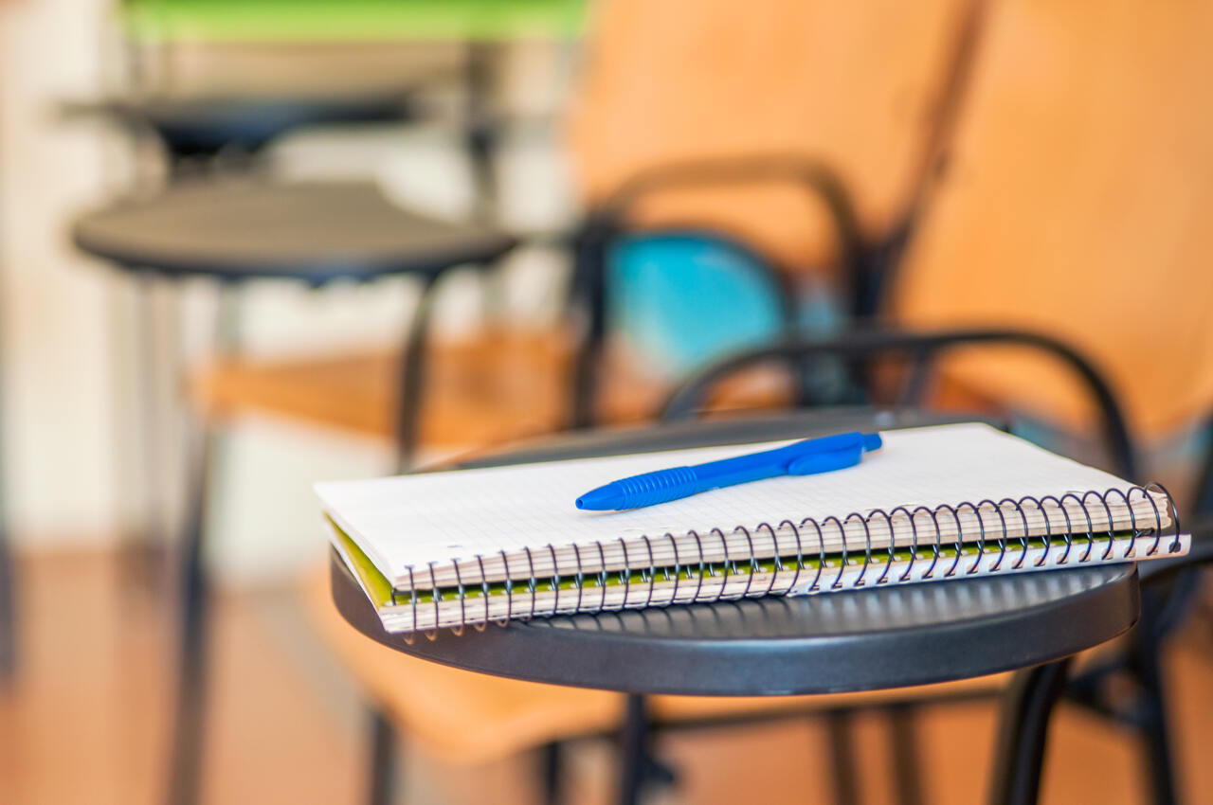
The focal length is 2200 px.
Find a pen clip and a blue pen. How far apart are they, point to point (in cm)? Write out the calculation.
Pen clip: at (825, 461), depth: about 91.8 cm
Blue pen: at (733, 471), depth: about 89.6 cm
Offset in the image plane: about 4.0 cm
Depth offset = 91.8 - 89.6 = 2.2 cm
Straight-line distance = sqrt(offset in the image plane^2 + depth offset^2) = sqrt(4.0^2 + 2.2^2) = 4.6 cm
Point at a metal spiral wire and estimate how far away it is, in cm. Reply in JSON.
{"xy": [804, 557], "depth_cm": 83.3}
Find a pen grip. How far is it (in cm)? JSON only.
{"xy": [658, 486], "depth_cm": 86.9}
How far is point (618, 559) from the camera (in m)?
0.816
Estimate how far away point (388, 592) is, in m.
0.801
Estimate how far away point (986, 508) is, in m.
0.847
